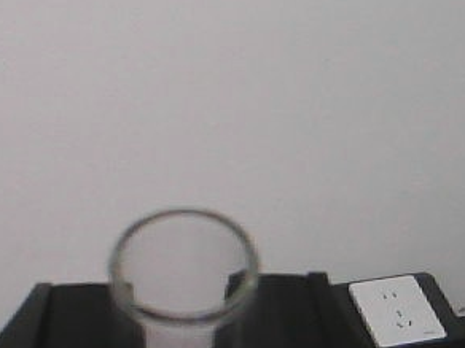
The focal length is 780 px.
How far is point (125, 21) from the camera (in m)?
0.789
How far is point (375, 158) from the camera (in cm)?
90.6
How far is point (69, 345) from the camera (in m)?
0.103
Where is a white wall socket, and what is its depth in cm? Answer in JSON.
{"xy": [394, 307], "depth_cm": 89.6}
